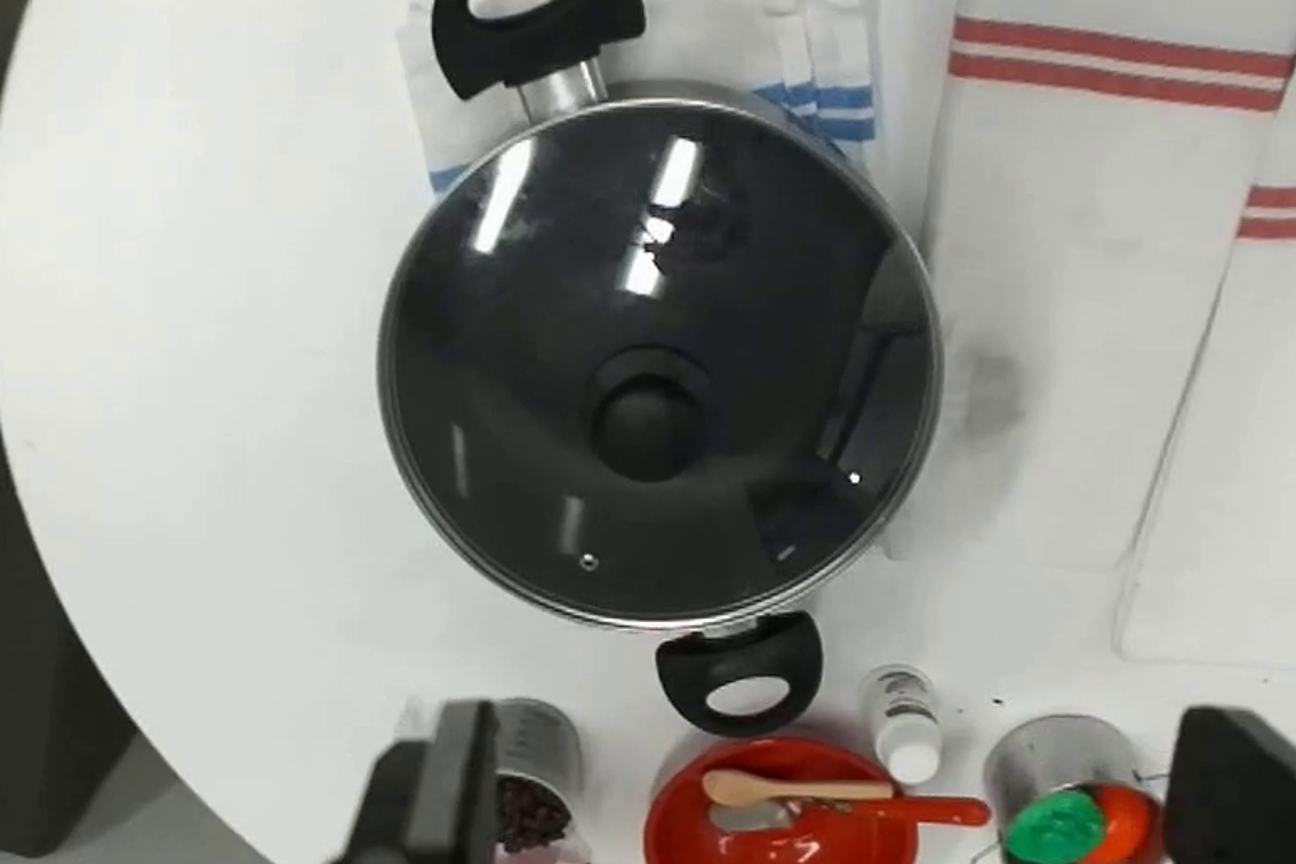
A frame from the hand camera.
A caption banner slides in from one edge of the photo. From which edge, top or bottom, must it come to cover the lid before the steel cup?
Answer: top
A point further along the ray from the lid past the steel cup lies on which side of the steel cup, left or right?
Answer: right
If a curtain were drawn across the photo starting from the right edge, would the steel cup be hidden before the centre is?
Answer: yes
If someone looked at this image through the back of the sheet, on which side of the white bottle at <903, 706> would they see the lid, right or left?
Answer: right
